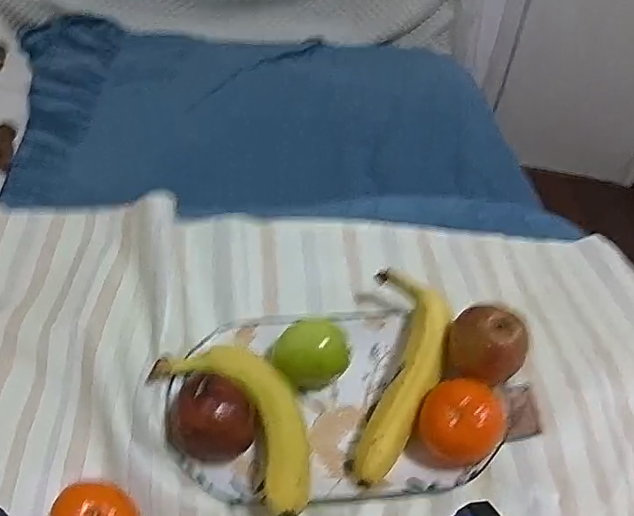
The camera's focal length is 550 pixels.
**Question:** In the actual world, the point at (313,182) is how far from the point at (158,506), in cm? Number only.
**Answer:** 82.5

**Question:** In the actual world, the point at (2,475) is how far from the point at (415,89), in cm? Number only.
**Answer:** 133.0

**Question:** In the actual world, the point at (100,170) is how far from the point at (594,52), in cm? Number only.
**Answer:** 174.4

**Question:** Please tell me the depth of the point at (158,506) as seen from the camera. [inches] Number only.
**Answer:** 13.0

